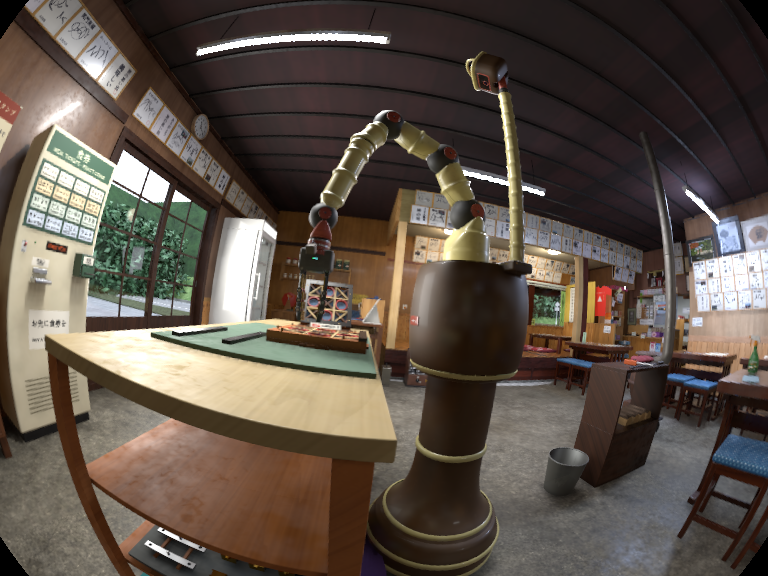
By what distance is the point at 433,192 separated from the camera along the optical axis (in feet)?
13.126

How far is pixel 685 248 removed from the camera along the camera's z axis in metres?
3.116

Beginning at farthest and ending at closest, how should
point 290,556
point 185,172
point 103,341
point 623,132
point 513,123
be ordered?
point 185,172 > point 623,132 > point 513,123 > point 103,341 > point 290,556

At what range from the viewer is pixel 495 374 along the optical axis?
0.714 m

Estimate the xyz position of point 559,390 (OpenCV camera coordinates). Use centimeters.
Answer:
(264.5, 154.5, 337.3)

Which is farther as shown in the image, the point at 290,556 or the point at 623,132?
the point at 623,132

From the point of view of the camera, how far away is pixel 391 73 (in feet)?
5.815

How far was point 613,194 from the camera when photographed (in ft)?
9.086

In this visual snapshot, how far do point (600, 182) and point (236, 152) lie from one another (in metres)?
4.845

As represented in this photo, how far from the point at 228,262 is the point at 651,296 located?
7.884 metres

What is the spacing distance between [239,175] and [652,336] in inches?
312.46

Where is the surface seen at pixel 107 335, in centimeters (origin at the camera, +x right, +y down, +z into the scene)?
(-57.1, 9.8, 35.8)

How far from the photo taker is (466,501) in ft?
2.341

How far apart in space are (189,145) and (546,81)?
3.372m

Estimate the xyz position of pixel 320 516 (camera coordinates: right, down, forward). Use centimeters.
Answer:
(-12.3, 44.3, 39.6)

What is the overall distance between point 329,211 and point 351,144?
25.0cm

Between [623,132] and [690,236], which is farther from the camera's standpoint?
[690,236]

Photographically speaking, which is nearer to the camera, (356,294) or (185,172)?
(185,172)

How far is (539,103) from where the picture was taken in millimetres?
1755

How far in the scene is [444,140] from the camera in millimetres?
2655

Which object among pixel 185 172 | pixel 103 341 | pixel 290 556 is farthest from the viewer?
pixel 185 172

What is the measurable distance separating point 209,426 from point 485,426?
0.808 meters

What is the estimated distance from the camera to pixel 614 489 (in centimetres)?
89.1
